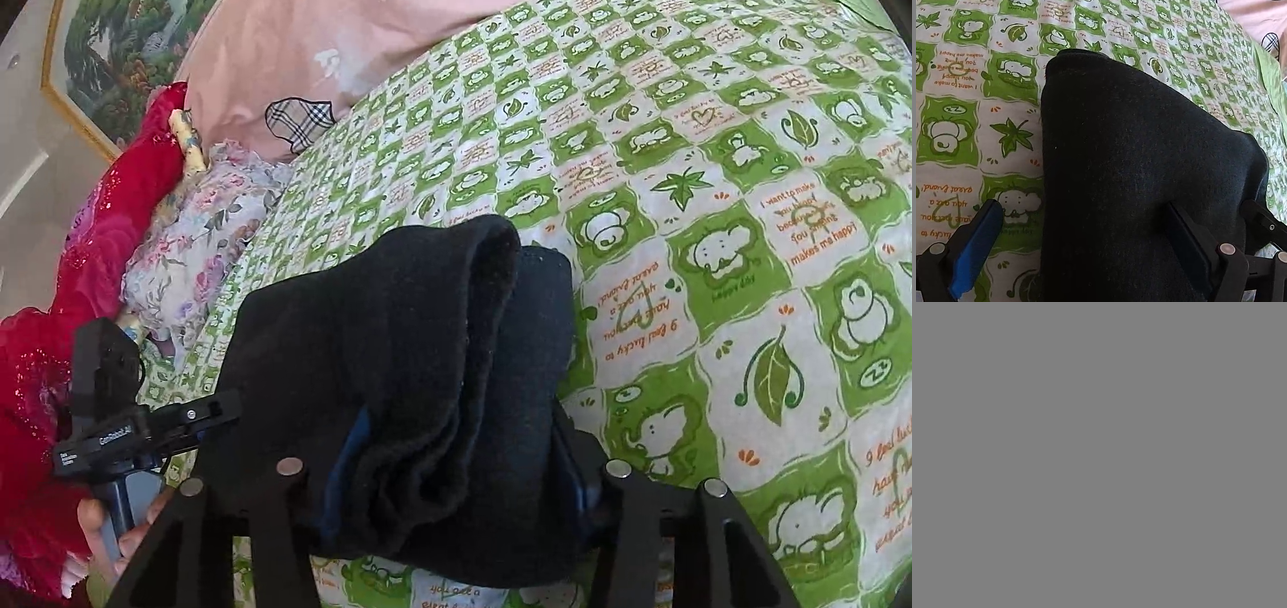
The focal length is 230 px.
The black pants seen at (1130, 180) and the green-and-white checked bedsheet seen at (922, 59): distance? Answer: 15.8 cm.
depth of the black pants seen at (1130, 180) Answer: 10.1 cm.
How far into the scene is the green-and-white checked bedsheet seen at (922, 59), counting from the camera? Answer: 11.1 cm.
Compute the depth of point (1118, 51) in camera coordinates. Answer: 22.5 cm.
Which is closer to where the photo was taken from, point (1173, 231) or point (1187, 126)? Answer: Point (1173, 231).
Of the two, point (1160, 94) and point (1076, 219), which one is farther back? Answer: Point (1160, 94).
